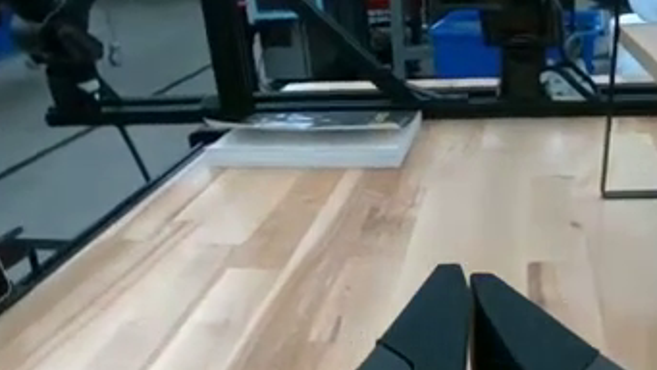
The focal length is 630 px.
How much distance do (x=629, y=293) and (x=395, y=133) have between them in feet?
1.08

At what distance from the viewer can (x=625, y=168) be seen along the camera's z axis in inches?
21.80

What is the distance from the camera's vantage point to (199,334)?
41.2cm

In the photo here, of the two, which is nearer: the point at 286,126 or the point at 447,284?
the point at 447,284

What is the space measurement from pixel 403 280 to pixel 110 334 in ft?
0.65

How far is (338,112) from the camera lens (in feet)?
2.50

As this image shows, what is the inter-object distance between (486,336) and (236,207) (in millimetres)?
515

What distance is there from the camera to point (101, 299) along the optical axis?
46.9 cm

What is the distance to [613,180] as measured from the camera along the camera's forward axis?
0.54m

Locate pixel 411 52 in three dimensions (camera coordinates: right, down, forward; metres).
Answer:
(0.380, -0.592, 2.788)

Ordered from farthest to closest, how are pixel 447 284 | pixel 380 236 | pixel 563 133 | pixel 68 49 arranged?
pixel 68 49 > pixel 563 133 > pixel 380 236 > pixel 447 284

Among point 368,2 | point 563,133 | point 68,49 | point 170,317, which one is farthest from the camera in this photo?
point 368,2

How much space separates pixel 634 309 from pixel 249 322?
24.7 centimetres

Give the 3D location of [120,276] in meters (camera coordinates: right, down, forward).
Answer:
(-0.156, 0.070, 0.498)

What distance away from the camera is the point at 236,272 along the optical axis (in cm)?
47.7

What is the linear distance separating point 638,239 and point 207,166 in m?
0.44

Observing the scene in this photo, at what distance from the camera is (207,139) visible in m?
0.78

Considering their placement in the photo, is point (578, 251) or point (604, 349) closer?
point (604, 349)

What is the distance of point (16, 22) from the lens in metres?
0.83

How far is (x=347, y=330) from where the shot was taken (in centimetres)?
39.3

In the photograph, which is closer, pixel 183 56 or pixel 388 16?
pixel 388 16

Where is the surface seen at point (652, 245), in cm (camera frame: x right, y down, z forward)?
(23.9, 4.5, 43.2)

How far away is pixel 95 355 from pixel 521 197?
13.71 inches
